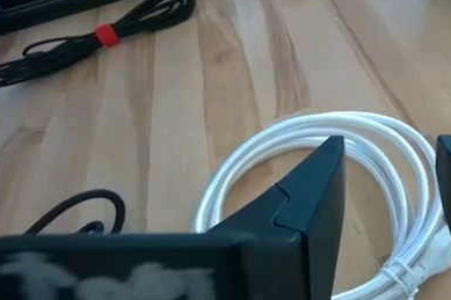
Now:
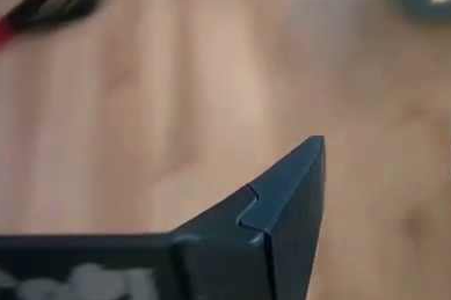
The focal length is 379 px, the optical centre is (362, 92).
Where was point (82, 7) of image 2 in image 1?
[181, 11]
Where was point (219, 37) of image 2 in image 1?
[305, 18]
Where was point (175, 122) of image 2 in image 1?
[279, 78]
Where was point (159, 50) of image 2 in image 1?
[253, 33]
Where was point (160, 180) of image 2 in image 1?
[274, 119]
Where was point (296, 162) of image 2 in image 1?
on the gripper
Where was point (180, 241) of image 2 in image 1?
on the gripper
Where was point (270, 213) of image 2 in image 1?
on the gripper
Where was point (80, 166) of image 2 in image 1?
[196, 118]
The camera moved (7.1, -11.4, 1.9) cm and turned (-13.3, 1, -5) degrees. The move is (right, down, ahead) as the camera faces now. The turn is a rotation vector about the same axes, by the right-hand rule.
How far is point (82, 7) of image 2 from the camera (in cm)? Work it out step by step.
In image 1: (181, 11)
Lens distortion: small
Without the rotation = (181, 11) rotated by (13.3, -1, 5) degrees = (169, -107)
Parallax in y = -107 − 7 = -114 px
Pixels from centre = -107 − 92 = -199 px
Depth = (focal length × move down − pixels from centre × move ahead) / parallax = (379 × (-11.4) − (-199) × 1.9) / (-114) = (-4320.6 − (-378.1)) / (-114) = -3942.5 / (-114) = 34.6 cm
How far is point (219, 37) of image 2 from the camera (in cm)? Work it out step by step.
In image 1: (305, 18)
Lens distortion: small
Without the rotation = (305, 18) rotated by (13.3, -1, 5) degrees = (305, -85)
Parallax in y = -85 − 37 = -122 px
Pixels from centre = -85 − 92 = -177 px
Depth = (focal length × move down − pixels from centre × move ahead) / parallax = (379 × (-11.4) − (-177) × 1.9) / (-122) = (-4320.6 − (-336.3)) / (-122) = -3984.3 / (-122) = 32.7 cm
